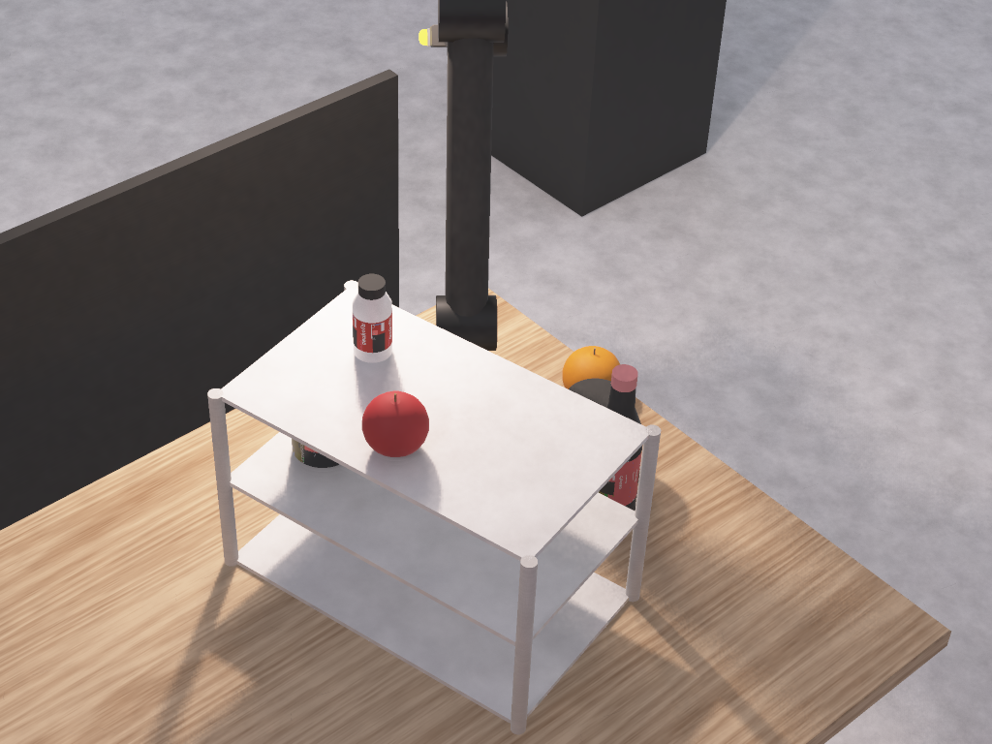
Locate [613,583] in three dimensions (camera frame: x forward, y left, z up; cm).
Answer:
(210.2, -13.9, -25.1)

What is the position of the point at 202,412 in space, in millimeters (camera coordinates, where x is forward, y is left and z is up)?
(2587, 427, -59)

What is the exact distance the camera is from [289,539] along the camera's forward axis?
2.139 m

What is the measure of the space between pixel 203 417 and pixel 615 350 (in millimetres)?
1029

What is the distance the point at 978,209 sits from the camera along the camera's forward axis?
3.763 m

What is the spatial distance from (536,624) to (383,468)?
0.762 ft

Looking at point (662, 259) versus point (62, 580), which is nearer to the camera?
point (62, 580)

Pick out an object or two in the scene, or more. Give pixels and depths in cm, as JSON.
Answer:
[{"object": "bottle", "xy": [372, 320], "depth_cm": 194.5}]

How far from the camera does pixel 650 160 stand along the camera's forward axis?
147.73 inches

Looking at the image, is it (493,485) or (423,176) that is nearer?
(493,485)

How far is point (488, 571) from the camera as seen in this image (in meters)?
1.934

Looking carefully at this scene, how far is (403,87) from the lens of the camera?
4.049 meters

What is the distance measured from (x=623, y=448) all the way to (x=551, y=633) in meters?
0.273

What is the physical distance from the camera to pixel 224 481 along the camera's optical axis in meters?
2.018

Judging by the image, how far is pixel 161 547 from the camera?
2130 millimetres

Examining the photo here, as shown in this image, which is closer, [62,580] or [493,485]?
[493,485]

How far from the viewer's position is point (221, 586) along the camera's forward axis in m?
2.087

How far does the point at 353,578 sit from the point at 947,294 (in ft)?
6.056
